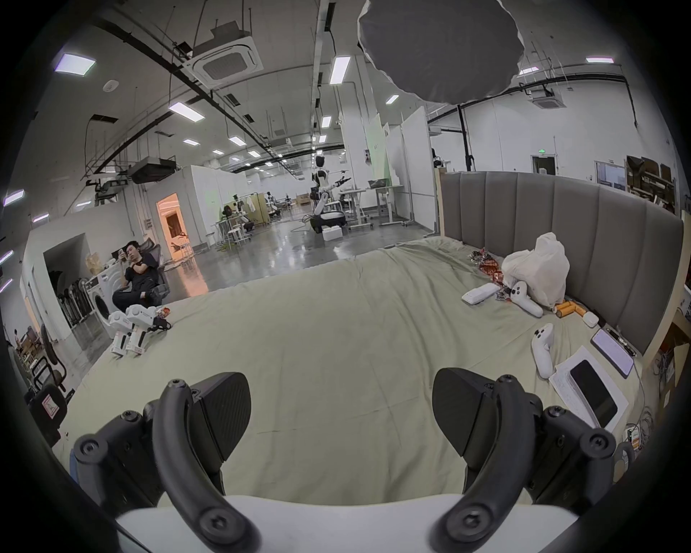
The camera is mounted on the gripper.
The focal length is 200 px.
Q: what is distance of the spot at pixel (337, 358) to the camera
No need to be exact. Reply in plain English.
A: Relative to the camera, the spot at pixel (337, 358) sits at a depth of 43 centimetres.
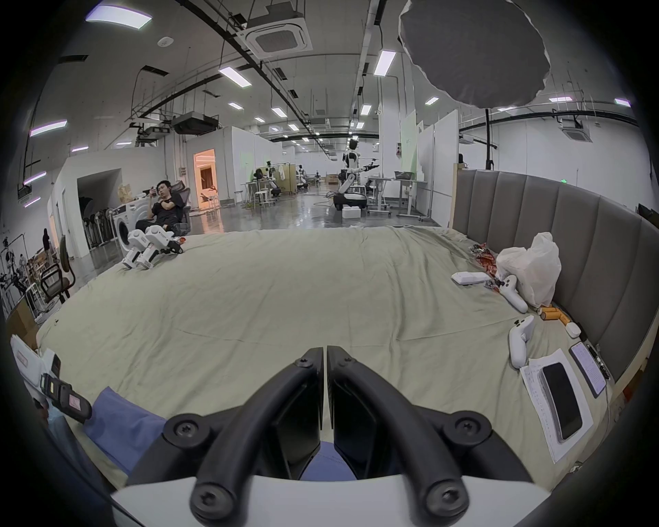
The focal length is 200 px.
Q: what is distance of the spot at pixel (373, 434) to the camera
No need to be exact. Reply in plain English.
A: Relative to the camera, the spot at pixel (373, 434) sits at a depth of 5 centimetres.
